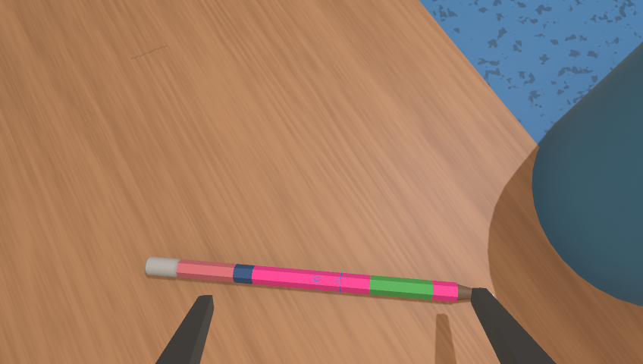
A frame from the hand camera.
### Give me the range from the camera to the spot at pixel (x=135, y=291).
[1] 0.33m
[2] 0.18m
2

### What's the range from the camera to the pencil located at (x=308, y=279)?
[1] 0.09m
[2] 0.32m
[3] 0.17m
3

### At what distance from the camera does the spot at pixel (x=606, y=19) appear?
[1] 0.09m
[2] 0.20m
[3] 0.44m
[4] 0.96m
2

